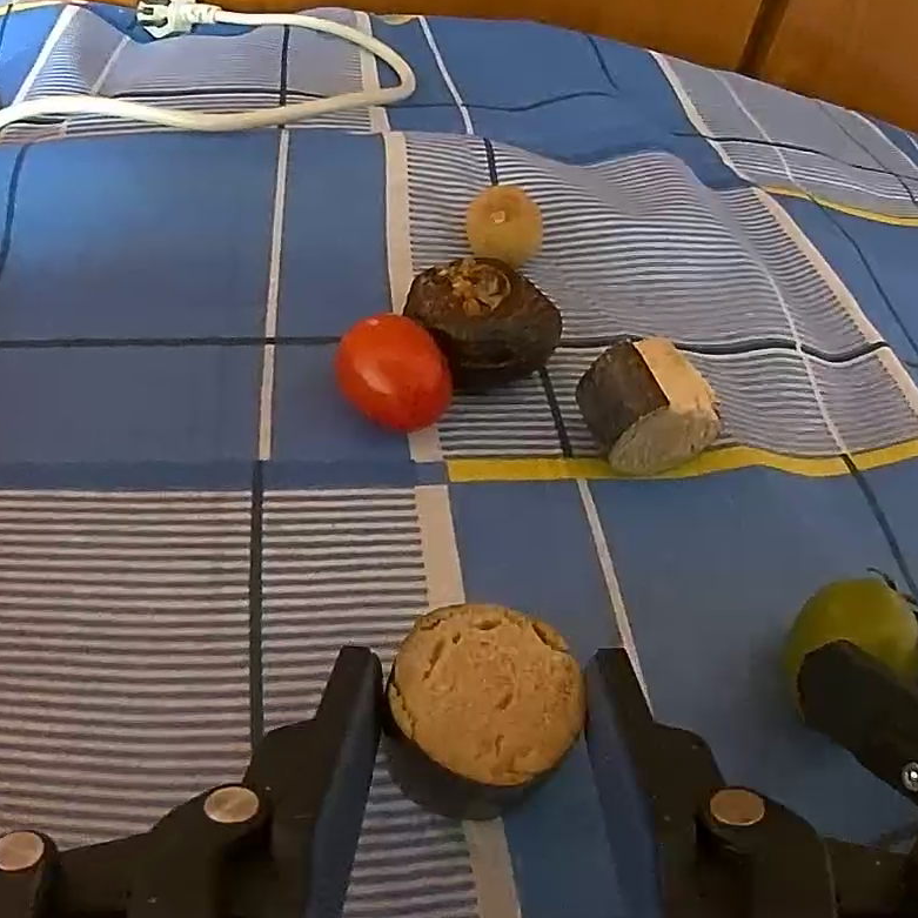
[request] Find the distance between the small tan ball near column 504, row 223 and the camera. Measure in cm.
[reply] That's 22 cm.
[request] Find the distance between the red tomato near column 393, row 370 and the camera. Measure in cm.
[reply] That's 17 cm.
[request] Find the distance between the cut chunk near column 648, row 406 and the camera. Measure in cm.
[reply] That's 16 cm.
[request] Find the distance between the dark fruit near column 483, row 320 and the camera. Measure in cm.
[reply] That's 18 cm.
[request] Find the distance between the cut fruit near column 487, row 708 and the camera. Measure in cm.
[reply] That's 11 cm.
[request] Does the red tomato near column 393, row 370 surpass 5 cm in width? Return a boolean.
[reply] false
